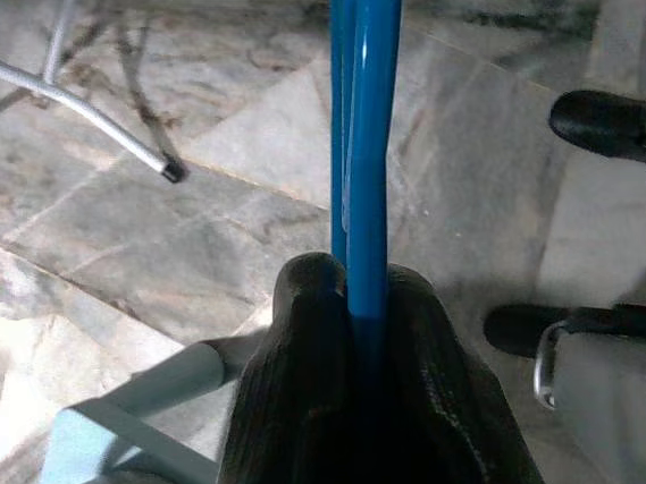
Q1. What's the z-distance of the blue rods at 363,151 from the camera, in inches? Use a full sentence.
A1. The z-distance from the camera to the blue rods at 363,151 is 2.7 inches.

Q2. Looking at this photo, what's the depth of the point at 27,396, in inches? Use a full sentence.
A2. The point at 27,396 sits 35.9 inches from the camera.

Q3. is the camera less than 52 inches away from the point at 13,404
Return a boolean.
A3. true

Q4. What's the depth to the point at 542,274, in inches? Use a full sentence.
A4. The depth at the point at 542,274 is 24.3 inches.

